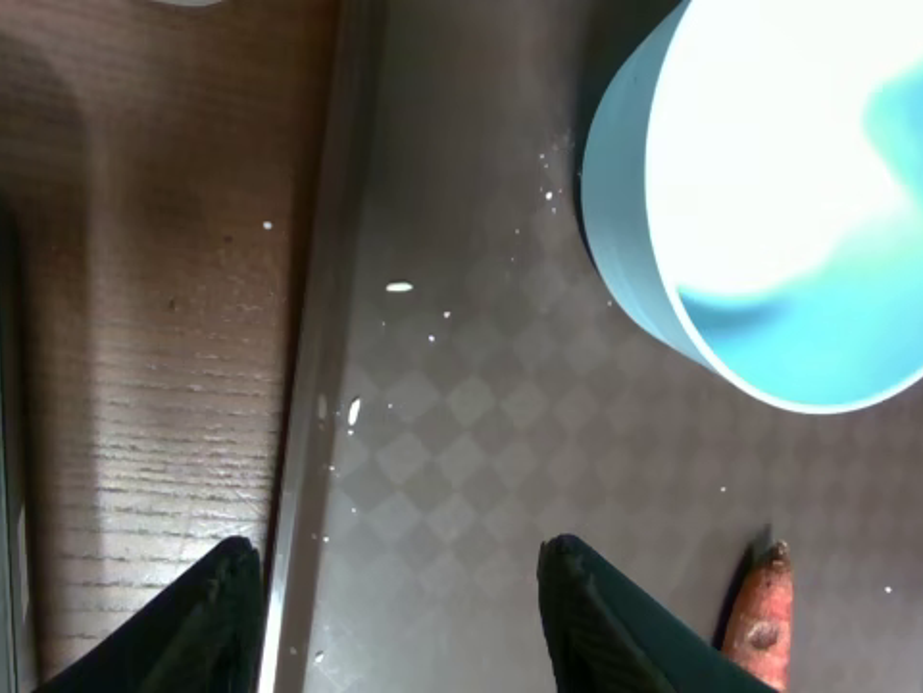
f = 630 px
How far to the side of the end effector does the orange carrot stick lie, in centimeters?
Answer:
Right: 12.0 cm
I need the approach-axis distance from the fingertips to the orange carrot stick. (Unit: centimeters)
Answer:
7.0 cm
